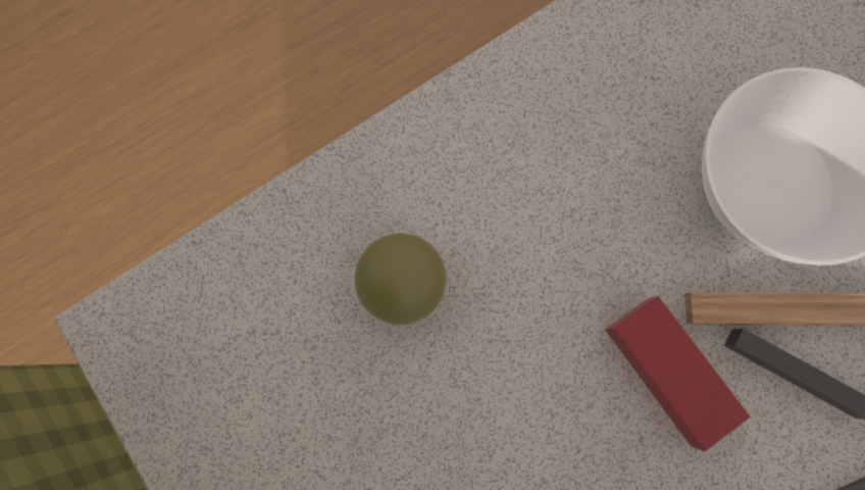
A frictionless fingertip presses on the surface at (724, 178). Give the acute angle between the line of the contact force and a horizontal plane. 90°
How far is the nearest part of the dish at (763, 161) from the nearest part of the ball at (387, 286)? 16.0 cm
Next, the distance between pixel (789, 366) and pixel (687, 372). 6.4 cm
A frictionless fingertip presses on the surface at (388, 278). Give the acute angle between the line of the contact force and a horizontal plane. 78°
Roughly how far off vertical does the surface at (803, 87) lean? 20°
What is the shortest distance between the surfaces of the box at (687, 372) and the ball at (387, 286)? 10.3 cm
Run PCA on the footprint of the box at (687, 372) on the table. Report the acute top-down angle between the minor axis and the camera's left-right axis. 30°
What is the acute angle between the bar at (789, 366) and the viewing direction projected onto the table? 56°
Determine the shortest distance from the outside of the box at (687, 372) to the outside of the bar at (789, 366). 2.1 cm
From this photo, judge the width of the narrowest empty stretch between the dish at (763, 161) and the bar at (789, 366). 4.6 cm
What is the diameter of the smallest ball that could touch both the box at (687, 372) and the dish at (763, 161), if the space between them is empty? 5.6 cm
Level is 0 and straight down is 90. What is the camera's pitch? 80°
